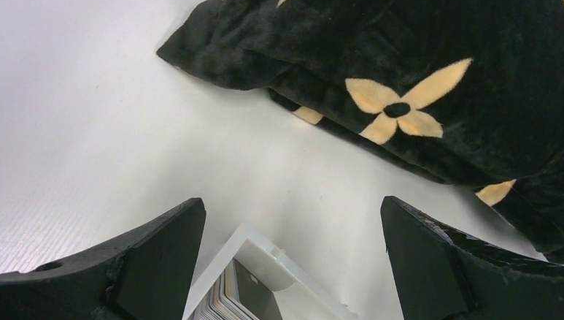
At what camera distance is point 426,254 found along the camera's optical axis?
0.313ft

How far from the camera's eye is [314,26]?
288 millimetres

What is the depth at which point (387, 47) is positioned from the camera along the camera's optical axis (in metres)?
0.305

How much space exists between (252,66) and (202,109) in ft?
0.237

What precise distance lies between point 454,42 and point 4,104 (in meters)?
0.396

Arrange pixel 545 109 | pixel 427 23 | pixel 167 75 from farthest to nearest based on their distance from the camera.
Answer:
pixel 545 109
pixel 167 75
pixel 427 23

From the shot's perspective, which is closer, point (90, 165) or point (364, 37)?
point (90, 165)

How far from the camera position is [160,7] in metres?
0.345

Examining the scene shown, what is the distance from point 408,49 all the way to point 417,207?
24.2 cm

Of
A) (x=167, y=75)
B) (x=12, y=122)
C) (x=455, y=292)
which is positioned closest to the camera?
(x=455, y=292)

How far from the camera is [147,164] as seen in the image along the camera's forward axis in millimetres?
292

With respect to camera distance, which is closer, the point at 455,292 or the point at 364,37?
the point at 455,292

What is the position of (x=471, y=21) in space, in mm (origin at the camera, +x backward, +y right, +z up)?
(-297, 184, 134)

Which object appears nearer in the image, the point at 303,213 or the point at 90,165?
the point at 90,165

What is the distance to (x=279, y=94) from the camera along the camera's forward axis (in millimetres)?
372

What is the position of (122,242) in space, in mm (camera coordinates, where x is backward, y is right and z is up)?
(-94, -47, -24)

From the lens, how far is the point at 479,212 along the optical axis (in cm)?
52.1

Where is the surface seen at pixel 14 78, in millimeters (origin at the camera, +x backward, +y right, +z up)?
(-263, -215, 65)

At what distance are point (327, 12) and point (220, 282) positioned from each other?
24.3cm

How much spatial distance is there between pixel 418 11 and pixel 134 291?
316mm

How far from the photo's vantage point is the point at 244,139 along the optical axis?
1.143 feet

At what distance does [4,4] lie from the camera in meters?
0.275

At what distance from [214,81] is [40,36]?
14.8cm
